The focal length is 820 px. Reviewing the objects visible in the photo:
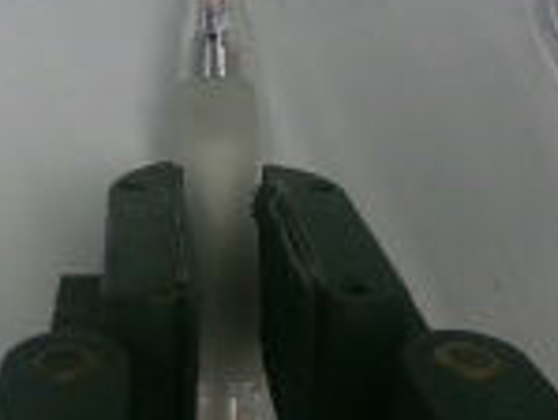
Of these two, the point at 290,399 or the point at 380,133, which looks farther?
the point at 380,133

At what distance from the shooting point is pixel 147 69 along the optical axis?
4.36 inches

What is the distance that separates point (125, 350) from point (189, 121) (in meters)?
0.035

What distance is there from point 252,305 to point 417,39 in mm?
52

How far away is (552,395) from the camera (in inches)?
2.68

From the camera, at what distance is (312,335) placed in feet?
0.243

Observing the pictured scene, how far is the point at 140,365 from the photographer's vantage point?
0.072 meters

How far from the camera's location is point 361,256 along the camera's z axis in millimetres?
79

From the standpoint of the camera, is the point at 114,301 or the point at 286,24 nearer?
the point at 114,301

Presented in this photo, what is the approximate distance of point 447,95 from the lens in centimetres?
12.3

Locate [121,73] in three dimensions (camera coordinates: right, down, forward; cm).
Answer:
(-2.2, -1.9, 11.0)

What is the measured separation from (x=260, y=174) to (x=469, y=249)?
1.60 inches

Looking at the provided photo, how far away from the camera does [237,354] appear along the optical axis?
0.303 ft

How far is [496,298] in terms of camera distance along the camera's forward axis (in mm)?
124

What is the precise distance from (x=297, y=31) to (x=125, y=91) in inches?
1.03

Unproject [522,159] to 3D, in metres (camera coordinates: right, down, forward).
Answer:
(0.035, -0.008, 0.126)

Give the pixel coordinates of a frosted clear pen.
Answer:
[219,91]

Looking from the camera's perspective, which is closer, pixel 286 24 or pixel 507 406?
pixel 507 406
